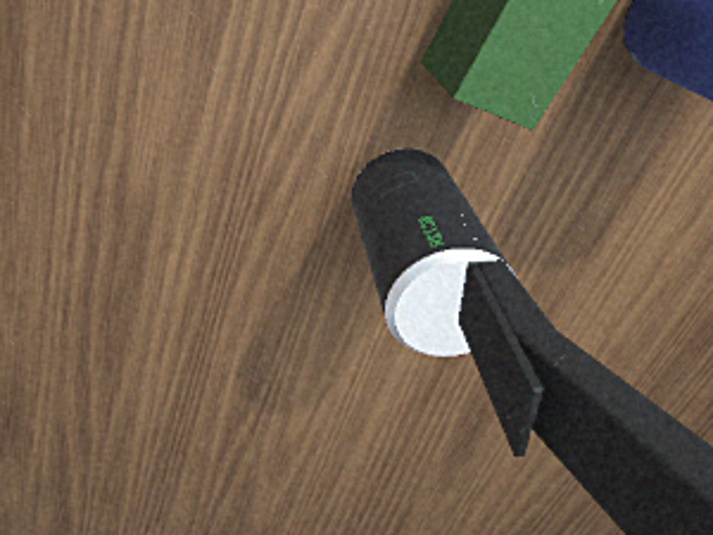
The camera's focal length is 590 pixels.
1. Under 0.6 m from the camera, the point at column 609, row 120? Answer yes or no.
Yes
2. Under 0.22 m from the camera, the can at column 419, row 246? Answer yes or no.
No
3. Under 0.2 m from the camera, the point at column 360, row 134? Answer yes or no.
No
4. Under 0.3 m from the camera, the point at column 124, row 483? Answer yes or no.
No
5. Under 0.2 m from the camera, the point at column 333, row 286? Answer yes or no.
No
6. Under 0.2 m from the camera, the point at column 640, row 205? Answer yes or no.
No
